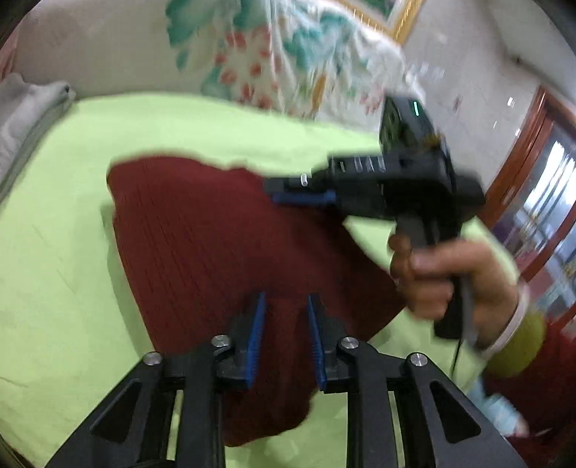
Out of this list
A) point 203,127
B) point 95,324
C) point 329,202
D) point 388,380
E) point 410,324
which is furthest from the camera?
point 203,127

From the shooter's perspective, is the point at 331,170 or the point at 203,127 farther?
the point at 203,127

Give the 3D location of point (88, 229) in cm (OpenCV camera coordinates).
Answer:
(-20.3, -0.7, 17.3)

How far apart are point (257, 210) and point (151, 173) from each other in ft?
0.35

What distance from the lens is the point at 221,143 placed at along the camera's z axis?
14.45 inches

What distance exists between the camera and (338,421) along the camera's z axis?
0.14 m

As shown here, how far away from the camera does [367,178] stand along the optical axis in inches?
5.64

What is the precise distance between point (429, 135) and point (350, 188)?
79 millimetres

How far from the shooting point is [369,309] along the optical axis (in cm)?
19.1

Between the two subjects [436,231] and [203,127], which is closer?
[436,231]

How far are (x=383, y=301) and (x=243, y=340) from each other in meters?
0.16

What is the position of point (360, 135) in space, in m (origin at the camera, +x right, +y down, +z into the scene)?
(0.239, -0.328, 0.697)

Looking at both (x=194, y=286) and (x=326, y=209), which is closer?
(x=194, y=286)

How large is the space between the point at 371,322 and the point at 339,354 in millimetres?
132

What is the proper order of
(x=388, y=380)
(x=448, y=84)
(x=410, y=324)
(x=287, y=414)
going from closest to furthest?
(x=388, y=380), (x=287, y=414), (x=410, y=324), (x=448, y=84)

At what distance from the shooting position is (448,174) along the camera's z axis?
130 mm

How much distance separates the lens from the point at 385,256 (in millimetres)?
336

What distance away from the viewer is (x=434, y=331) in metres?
0.15

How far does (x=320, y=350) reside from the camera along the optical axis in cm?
7.9

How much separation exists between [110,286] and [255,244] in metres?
0.13

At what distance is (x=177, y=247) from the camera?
134 millimetres

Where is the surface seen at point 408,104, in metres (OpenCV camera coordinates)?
(0.102, -0.110, 0.156)

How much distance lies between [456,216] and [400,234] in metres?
0.05
